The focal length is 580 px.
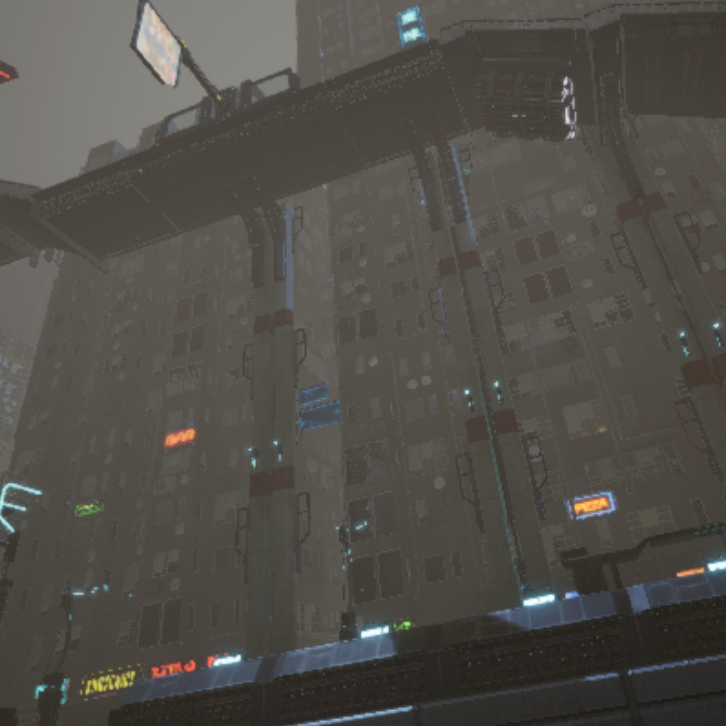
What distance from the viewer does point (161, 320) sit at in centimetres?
4709

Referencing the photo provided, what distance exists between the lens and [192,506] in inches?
1422

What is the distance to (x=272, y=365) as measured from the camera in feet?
104

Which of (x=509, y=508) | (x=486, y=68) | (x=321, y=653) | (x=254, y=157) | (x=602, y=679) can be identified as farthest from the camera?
(x=254, y=157)

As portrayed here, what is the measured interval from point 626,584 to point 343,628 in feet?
41.9

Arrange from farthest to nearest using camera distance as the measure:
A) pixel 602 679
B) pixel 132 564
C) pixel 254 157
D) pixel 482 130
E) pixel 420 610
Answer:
1. pixel 482 130
2. pixel 132 564
3. pixel 254 157
4. pixel 420 610
5. pixel 602 679

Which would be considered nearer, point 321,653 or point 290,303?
point 321,653

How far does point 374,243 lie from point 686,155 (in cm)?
2060

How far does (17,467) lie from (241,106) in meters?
29.3

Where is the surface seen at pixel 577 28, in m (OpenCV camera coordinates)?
(9.34, -14.57, 23.94)

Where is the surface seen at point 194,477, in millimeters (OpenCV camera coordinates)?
(-9848, 6784, 37039)

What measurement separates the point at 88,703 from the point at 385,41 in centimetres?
5188

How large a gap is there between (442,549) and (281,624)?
9.16 m

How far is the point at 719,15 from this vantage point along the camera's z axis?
21261 millimetres

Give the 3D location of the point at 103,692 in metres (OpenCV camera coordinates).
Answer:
(-13.87, 17.92, 34.66)

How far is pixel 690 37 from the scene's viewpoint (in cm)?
2226

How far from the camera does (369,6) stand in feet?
183

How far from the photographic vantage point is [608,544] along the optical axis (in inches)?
1058

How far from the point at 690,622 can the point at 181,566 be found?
27196 mm

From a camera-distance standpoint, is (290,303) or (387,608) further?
(290,303)

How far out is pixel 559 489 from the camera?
29749 mm

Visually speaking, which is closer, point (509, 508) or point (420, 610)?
point (509, 508)

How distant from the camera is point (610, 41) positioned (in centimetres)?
2467
